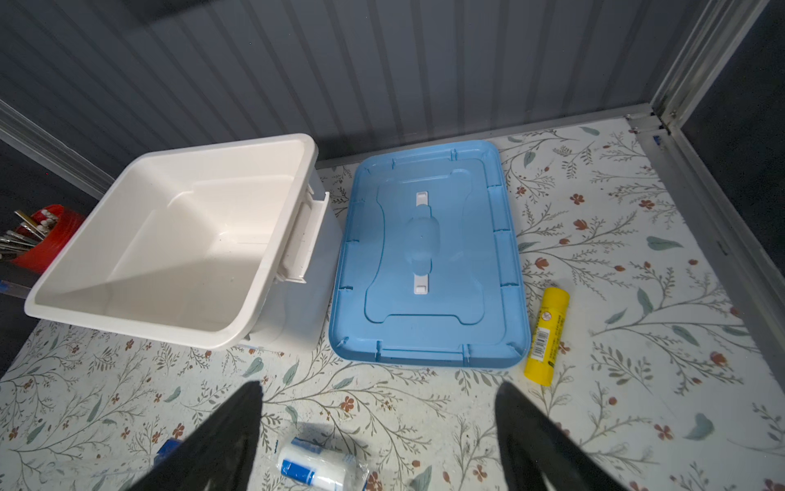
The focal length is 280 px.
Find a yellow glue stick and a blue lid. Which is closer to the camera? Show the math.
Yellow glue stick: pixel (541, 360), depth ≈ 27.8 cm
Blue lid: pixel (429, 304), depth ≈ 35.8 cm
Comparison: 27.8 < 35.8
Closer: yellow glue stick
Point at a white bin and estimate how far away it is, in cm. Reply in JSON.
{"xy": [200, 258], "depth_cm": 50.8}
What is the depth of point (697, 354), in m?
0.267
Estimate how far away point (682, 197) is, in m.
0.347
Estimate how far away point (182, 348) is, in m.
0.437
